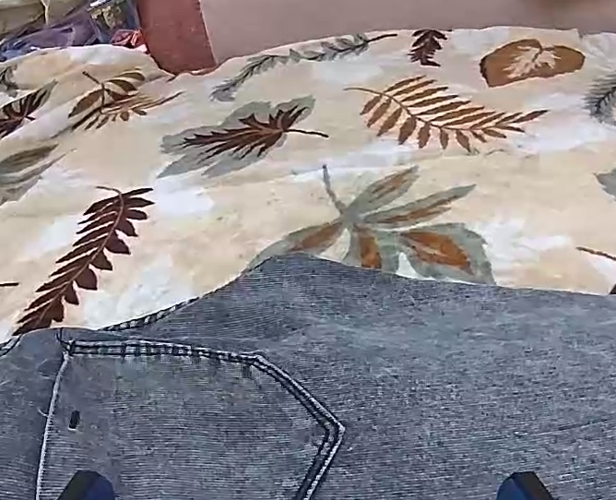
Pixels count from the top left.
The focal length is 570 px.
camera distance: the leaf-print blanket at (x=305, y=174) less than the spot at pixel (x=366, y=427)? (Y/N)
N
Measure how far the leaf-print blanket at (x=305, y=174) and the spot at pixel (x=327, y=483) are from each other. (in centimetres)
27.1 cm
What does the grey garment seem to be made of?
It seems to be made of denim.
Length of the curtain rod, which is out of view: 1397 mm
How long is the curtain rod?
The curtain rod is 1397 mm long.
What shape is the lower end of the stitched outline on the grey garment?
The stitched outline is angular, with straight sides meeting at blunt corners.
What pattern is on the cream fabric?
The cream fabric has a pattern of leaves in brown, rust and grey-green.
